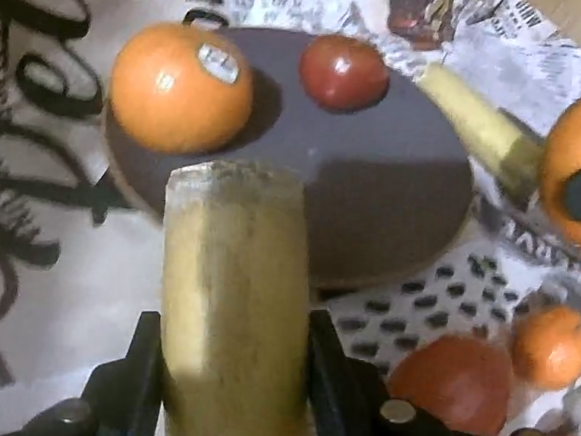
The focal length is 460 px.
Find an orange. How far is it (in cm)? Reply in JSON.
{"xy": [181, 88], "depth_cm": 18.4}
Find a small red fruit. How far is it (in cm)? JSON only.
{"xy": [341, 71], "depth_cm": 23.8}
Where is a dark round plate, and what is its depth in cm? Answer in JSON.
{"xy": [387, 175], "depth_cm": 23.4}
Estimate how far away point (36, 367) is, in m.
0.153
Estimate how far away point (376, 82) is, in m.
0.248
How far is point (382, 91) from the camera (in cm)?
25.8
